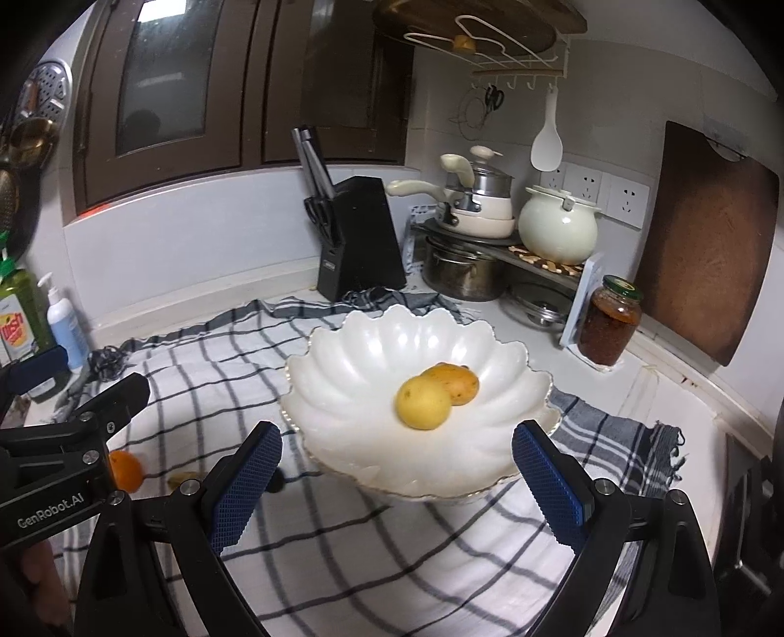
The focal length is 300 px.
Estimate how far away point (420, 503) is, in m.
0.248
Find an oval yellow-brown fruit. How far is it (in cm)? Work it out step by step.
Pixel: (458, 382)
Endpoints: (437, 364), (473, 399)
Size in pixels = √((473 - 437)² + (399 - 364)²) = 50 px
Physical size ≈ 6.0 cm
Distance from the camera = focal length · physical size / size in pixels = 300 · 6.0 / 50 = 36.0 cm
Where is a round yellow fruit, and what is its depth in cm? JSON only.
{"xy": [422, 402], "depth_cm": 30.1}
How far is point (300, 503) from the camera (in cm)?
23.7
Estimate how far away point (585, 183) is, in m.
0.484
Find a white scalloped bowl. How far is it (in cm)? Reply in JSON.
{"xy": [353, 353], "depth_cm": 38.7}
